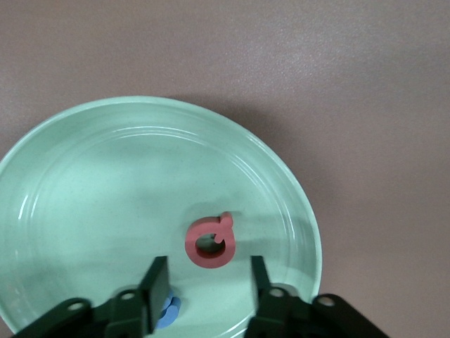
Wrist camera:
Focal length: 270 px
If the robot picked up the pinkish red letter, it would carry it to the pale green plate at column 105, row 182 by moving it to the left in the frame.
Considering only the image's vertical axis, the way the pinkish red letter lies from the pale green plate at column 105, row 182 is down.
